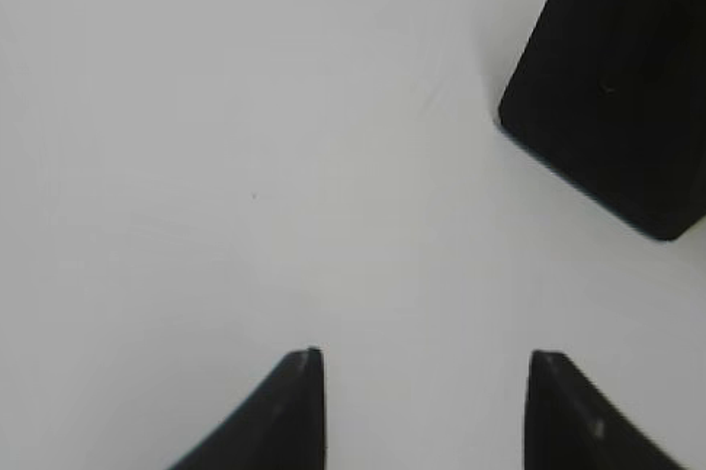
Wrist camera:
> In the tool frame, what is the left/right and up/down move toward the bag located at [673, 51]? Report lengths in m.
0.141 m right and 0.014 m up should do it.
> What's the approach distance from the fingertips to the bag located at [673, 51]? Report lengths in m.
0.303 m from the fingertips.
